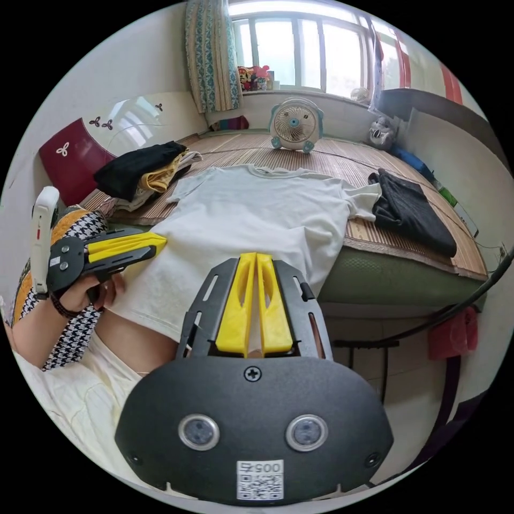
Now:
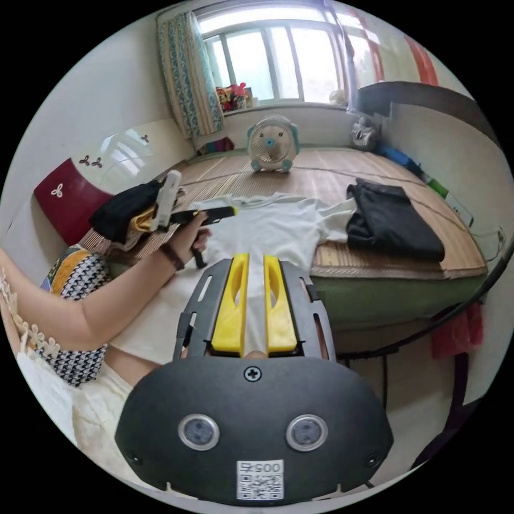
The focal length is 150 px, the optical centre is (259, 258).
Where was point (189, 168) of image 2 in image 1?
[201, 142]
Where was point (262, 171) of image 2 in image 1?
[282, 149]
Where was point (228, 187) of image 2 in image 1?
[248, 158]
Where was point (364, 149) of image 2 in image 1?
[380, 148]
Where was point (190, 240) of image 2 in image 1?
moved
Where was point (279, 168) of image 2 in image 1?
[300, 148]
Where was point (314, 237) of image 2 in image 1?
[345, 211]
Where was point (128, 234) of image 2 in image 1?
[137, 193]
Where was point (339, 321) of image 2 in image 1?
[360, 299]
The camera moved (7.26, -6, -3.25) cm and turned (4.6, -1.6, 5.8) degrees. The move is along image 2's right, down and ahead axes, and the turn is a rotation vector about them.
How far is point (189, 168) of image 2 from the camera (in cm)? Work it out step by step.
In image 1: (201, 142)
Lens distortion: too large to triangulate
Estimated depth ≈ 125.1 cm
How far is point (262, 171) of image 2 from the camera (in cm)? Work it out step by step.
In image 1: (282, 149)
Lens distortion: too large to triangulate
Estimated depth ≈ 78.6 cm
